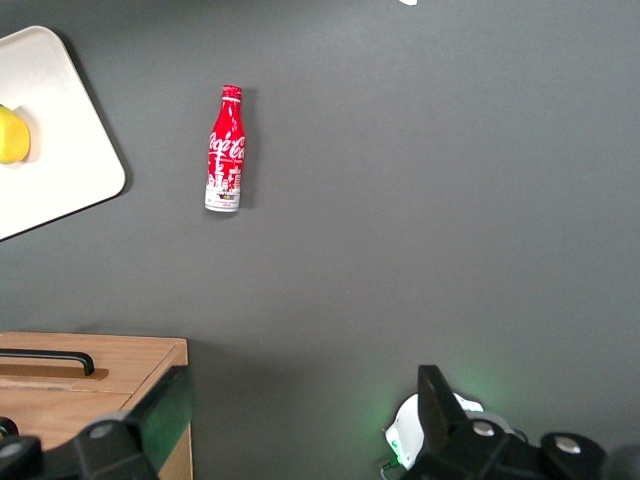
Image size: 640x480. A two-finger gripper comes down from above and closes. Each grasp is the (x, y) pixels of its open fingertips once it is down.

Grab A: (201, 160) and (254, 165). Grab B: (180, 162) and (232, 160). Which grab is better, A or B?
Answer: A

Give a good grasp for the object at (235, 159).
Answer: [[207, 146], [251, 153]]

